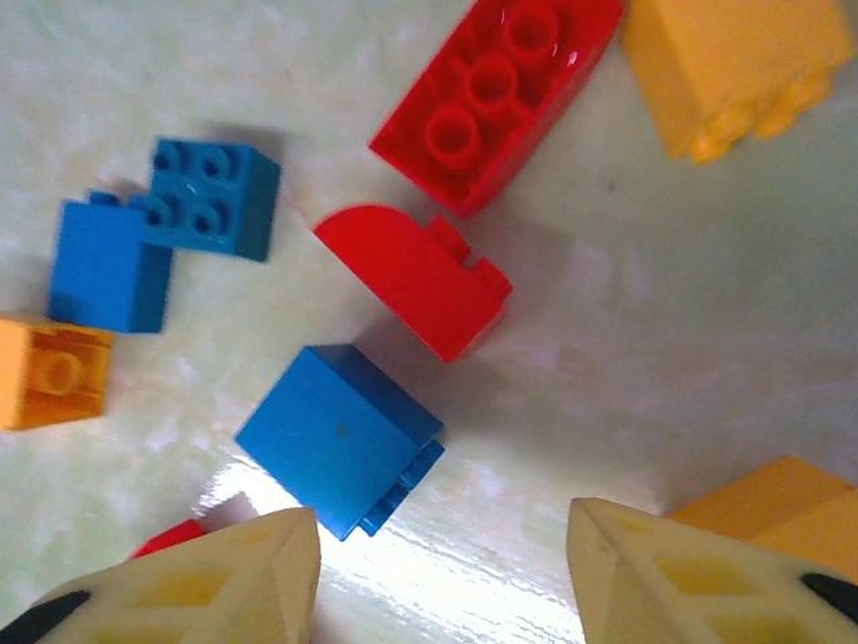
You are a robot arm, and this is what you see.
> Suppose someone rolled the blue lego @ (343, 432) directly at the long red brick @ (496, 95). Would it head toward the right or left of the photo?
right
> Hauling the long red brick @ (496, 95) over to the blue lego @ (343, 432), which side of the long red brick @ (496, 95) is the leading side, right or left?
left
